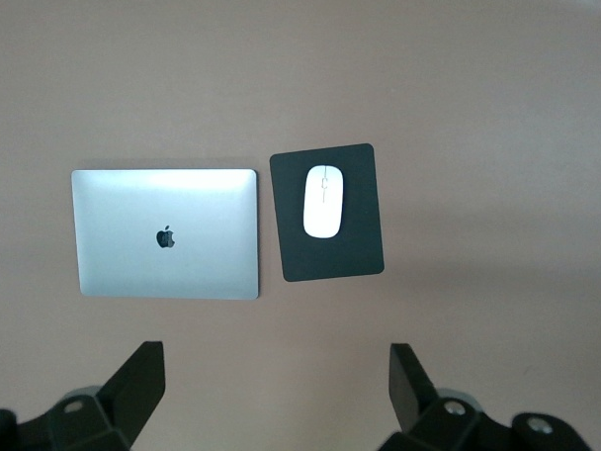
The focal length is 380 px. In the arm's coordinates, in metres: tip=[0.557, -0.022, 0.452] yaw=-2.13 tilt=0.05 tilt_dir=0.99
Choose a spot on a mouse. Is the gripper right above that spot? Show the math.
Mouse: pixel (324, 179)
Where the gripper would land: (308, 233)
Error right in the image ~ 0.026 m
Error up in the image ~ 0.083 m
Image right, in the arm's axes = (cos(yaw), sin(yaw)) = (cos(-2.13), sin(-2.13)) = (-0.531, -0.848)
Image up, in the arm's axes = (-sin(yaw), cos(yaw)) = (0.848, -0.531)
Move = error right * image right + error up * image up = 0.026 * (-0.531, -0.848) + 0.083 * (0.848, -0.531) = (0.057, -0.066) m
Goal = tip + move = (0.557, -0.022) + (0.057, -0.066) = (0.614, -0.088) m
Length of the move = sqrt(0.057**2 + (-0.066)**2) = 0.087 m
Lined up (within 0.02 m)? 0.087 >= 0.02, so no
